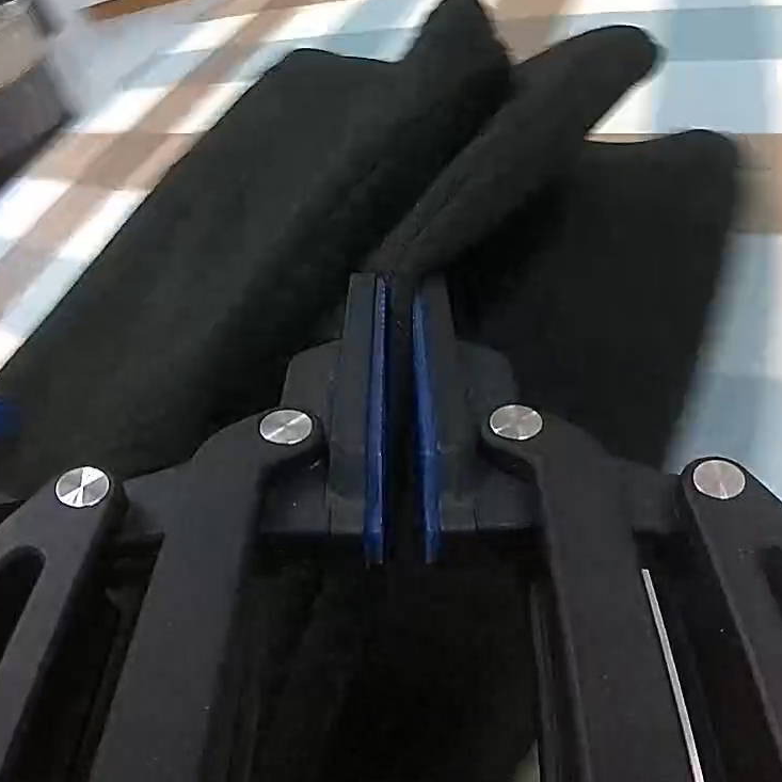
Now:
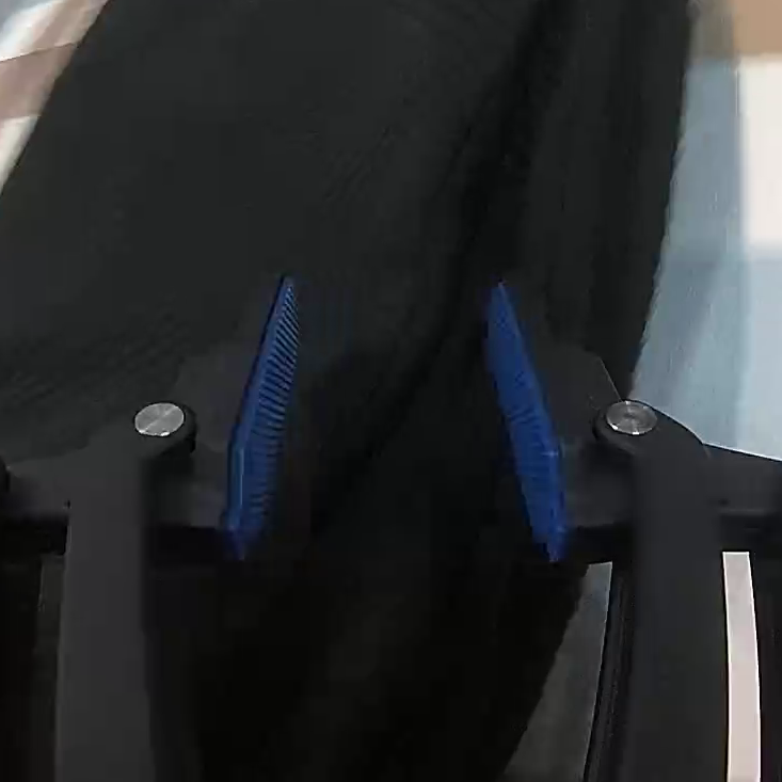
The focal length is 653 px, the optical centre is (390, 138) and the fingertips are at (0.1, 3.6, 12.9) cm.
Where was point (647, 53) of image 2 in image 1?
[695, 219]
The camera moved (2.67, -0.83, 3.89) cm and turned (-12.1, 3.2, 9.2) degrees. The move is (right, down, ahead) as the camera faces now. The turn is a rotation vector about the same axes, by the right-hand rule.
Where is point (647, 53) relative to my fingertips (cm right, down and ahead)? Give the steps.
In image 1: (695, 219)
Lens distortion: too large to triangulate
Depth ≈ 14.3 cm
Right of the camera ≈ 6.0 cm
Down from the camera ≈ -2.0 cm
From the fingertips = (right, down, depth) − fingertips = (6.0, -2.0, 14.3) − (0.1, 3.6, 12.9) = (5.9, -5.6, 1.4) cm
Between the fingers? no
